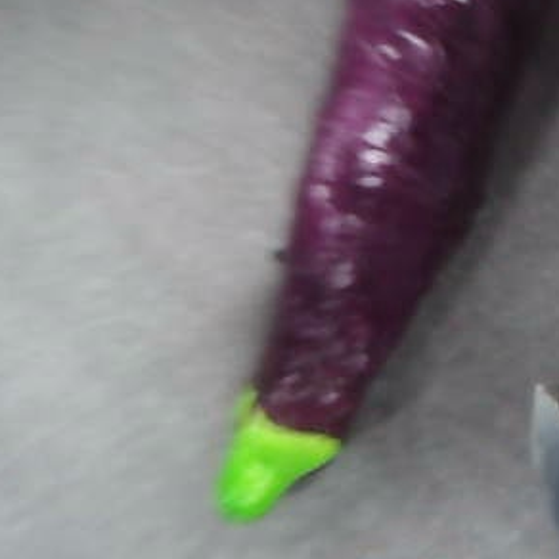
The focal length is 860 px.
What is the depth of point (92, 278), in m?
0.203
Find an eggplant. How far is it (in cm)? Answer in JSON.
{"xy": [427, 85], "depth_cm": 15.1}
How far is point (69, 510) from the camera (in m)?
0.207
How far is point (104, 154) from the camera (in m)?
0.201
